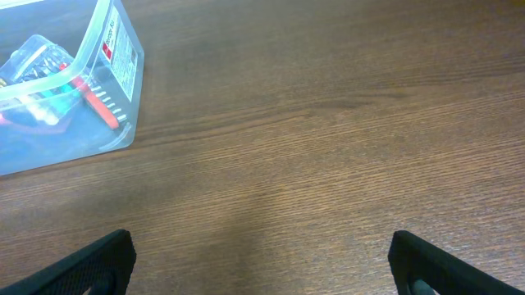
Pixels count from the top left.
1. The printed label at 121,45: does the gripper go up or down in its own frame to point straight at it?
up
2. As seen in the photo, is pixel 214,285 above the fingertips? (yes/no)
No.
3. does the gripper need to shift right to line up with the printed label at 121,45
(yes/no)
No.
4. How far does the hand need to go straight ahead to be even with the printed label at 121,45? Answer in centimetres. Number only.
21.8
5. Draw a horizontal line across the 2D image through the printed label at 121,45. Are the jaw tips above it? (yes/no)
No.
